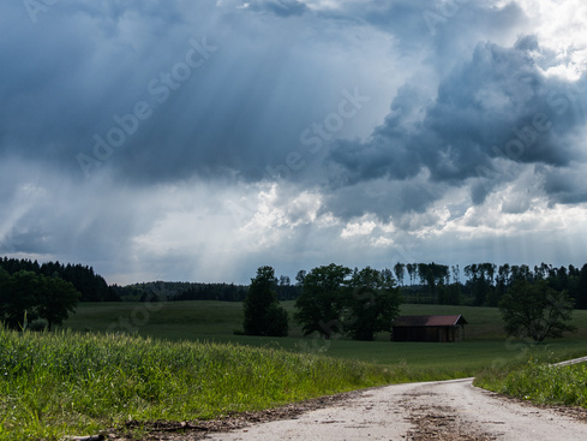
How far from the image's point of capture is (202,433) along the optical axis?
8872 millimetres

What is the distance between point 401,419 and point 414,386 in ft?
66.2

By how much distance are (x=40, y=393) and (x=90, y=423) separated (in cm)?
195

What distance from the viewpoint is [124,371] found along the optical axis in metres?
14.0

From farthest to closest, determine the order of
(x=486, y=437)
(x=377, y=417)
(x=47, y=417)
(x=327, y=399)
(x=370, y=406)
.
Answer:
(x=327, y=399)
(x=370, y=406)
(x=377, y=417)
(x=47, y=417)
(x=486, y=437)

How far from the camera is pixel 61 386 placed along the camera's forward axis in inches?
461

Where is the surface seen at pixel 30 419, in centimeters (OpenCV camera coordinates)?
(-306, 236, 858)

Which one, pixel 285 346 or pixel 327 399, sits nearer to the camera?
pixel 327 399

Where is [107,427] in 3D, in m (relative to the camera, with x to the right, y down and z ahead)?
(-2.29, 2.63, 8.98)

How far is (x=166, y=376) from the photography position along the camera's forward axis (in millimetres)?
14783

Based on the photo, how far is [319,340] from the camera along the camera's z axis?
3095 inches

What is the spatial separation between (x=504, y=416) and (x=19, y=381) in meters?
8.23

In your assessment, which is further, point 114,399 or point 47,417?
point 114,399

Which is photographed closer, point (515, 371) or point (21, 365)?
point (21, 365)

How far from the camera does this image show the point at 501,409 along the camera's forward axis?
537 inches

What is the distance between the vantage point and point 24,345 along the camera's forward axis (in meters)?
12.9

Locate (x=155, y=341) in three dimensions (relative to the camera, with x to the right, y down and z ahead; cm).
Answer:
(-416, 377, 2152)

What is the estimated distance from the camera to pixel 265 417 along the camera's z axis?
11.9 meters

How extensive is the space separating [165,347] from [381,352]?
156 ft

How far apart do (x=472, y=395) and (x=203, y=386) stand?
903 cm

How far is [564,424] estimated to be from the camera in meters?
9.68

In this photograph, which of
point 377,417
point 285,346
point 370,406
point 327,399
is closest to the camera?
point 377,417

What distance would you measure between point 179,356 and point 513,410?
9.25 m
